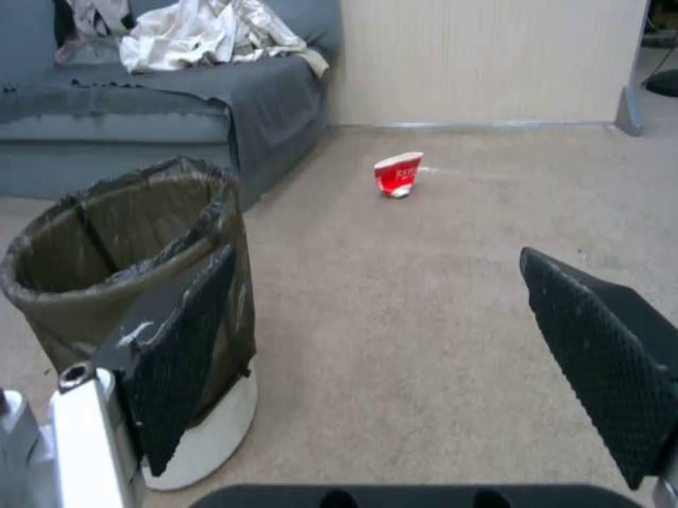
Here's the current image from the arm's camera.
Input: Is point (45, 138) farther from the camera than point (173, 266)?
Output: yep
Input: Measured from the camera, is point (460, 43) farther than point (222, 404)?
Output: yep
Input: What's the camera's distance to point (490, 259), in centimeters? Reply in plain English.
Output: Maybe 74.3 centimeters.
Input: Looking at this photo, what's the depth of point (451, 337), in centimeters? Reply in plain English.
Output: 58.6 centimeters or so.
